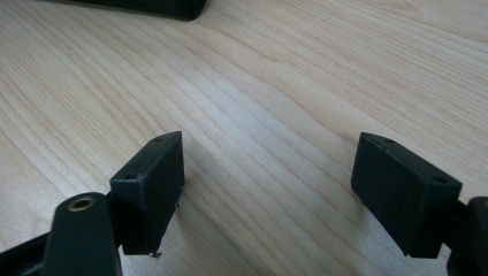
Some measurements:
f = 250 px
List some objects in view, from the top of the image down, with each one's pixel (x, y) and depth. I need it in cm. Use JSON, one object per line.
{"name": "black object", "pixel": [417, 202], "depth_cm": 6.4}
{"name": "black object", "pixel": [88, 230], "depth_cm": 5.6}

